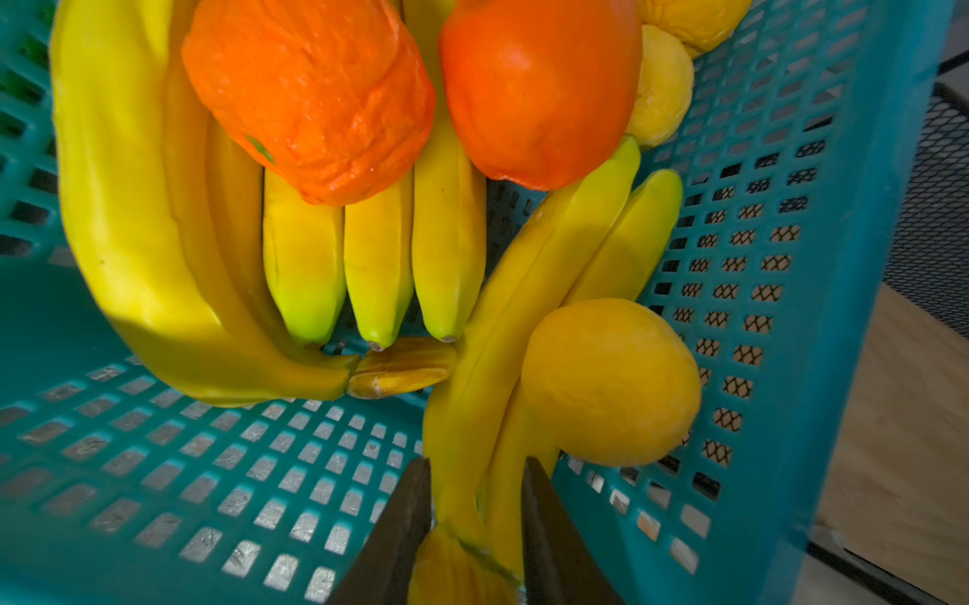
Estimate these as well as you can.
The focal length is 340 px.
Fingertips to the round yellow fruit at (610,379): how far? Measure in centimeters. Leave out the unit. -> 5.0
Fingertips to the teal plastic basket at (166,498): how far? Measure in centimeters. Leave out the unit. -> 8.6
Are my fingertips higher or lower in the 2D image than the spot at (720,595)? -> higher
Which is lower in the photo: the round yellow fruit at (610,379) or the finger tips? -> the finger tips
